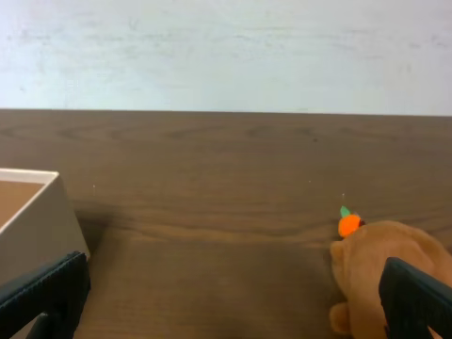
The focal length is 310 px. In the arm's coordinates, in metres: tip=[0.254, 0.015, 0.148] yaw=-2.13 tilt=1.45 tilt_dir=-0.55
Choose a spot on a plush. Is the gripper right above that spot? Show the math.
Plush: pixel (372, 272)
Where the gripper would land: below the picture
Gap right in the picture: about 0.092 m
Gap up in the picture: about 0.079 m
Picture right, in the arm's axes = (cos(yaw), sin(yaw)) = (cos(-2.13), sin(-2.13)) = (-0.531, -0.848)
Picture up, in the arm's axes = (-sin(yaw), cos(yaw)) = (0.848, -0.531)
Move = gap right * picture right + gap up * picture up = 0.092 * (-0.531, -0.848) + 0.079 * (0.848, -0.531) = (0.018, -0.120) m
New position = tip + move = (0.254, 0.015) + (0.018, -0.120) = (0.272, -0.105) m
Distance to move = sqrt(0.018^2 + (-0.120)^2) = 0.121 m
Lined up (within 0.02 m)? 0.121 >= 0.02, so no
